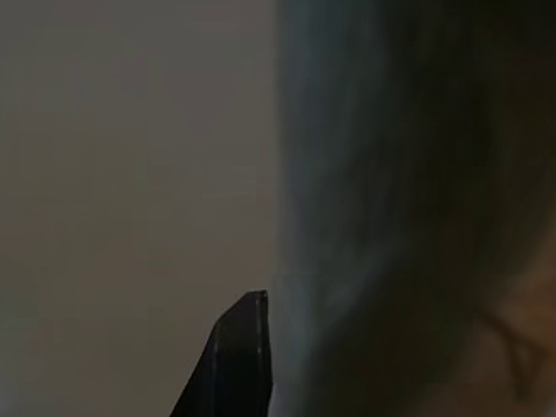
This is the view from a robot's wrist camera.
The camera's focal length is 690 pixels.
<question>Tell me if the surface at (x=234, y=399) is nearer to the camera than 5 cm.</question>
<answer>No.</answer>
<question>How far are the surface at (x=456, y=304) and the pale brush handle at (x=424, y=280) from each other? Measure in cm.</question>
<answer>0.4</answer>
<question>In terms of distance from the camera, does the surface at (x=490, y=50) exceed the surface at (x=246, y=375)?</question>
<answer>No.</answer>
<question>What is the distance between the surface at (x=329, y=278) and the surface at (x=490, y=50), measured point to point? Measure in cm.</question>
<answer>2.3</answer>
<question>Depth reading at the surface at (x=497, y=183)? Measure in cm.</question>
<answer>5.2</answer>
